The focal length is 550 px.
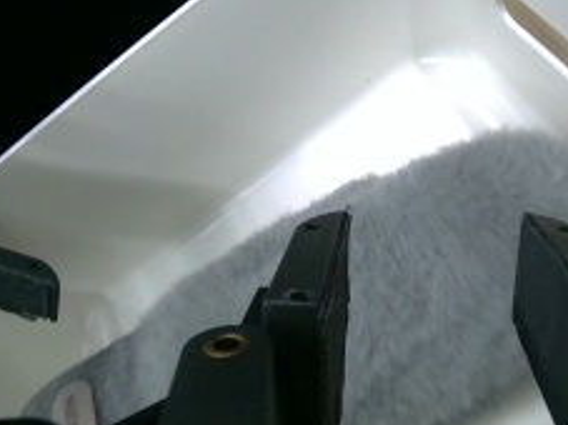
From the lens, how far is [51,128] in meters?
0.243

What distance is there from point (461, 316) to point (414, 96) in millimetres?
143

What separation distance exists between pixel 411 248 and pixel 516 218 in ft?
0.110

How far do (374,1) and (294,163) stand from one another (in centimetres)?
9.3

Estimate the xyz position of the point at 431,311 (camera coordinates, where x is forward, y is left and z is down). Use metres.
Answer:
(0.158, -0.044, 0.030)

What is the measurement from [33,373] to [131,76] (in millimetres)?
150

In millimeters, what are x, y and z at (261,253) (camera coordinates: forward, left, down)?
(203, 7, 15)

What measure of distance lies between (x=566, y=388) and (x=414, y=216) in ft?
0.331

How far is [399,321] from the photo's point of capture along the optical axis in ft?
0.529

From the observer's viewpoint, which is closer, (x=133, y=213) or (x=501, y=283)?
(x=501, y=283)

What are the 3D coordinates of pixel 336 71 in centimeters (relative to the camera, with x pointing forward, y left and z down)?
(26.3, -2.6, -6.8)

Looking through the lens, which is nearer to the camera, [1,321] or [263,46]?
[263,46]

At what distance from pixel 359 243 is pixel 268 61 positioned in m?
0.110

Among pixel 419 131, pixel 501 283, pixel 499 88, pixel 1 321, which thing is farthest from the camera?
pixel 1 321

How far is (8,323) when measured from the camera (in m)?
0.283

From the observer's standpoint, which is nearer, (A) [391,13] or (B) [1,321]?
(A) [391,13]

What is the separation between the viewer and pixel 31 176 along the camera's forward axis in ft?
0.835

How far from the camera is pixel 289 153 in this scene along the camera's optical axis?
0.293 m

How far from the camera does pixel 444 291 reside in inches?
6.23

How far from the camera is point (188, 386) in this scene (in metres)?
0.064

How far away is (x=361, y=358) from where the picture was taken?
0.162m

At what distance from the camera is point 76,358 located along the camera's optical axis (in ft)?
0.982

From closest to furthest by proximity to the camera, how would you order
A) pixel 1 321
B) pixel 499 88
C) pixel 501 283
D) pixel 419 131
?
1. pixel 501 283
2. pixel 499 88
3. pixel 419 131
4. pixel 1 321
